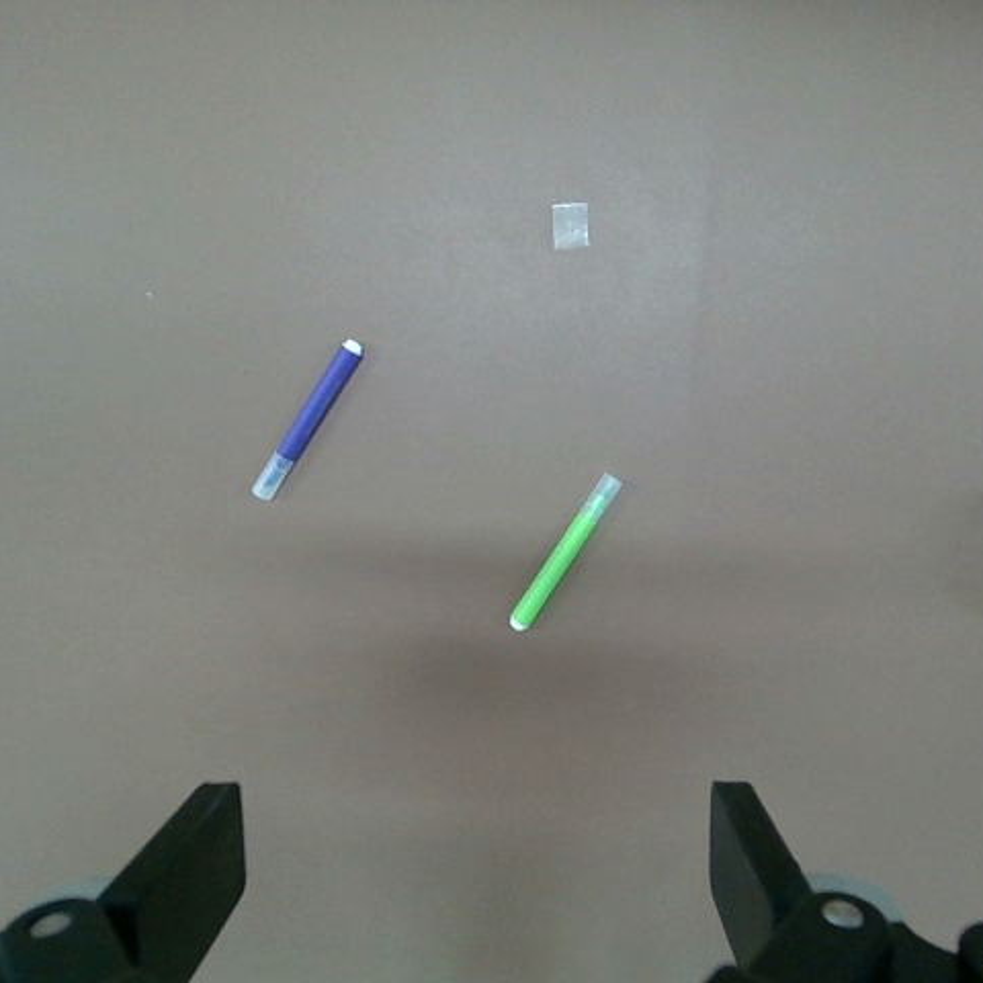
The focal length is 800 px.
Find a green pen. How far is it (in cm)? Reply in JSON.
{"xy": [568, 553], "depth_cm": 56.7}
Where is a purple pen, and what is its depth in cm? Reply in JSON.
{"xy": [308, 420], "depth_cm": 56.3}
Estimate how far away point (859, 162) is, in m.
0.53
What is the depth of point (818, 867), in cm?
60.6
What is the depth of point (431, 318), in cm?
55.5
